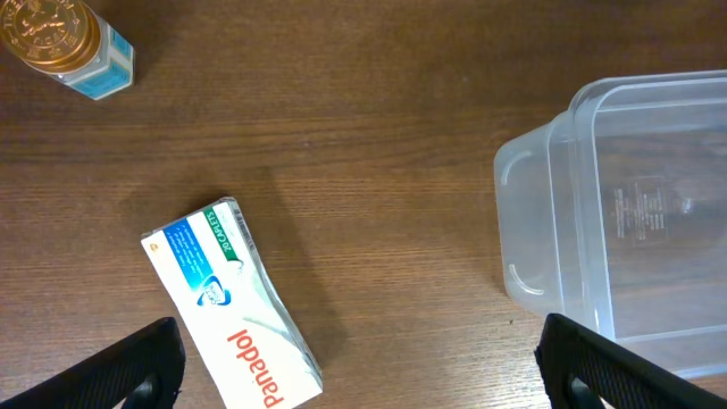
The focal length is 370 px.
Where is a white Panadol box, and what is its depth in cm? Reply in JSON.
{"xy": [200, 249], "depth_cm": 19.1}
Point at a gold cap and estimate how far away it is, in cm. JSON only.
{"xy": [51, 32], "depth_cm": 17.0}
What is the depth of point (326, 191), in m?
0.24
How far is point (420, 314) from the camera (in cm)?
24.3
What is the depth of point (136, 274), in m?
0.22
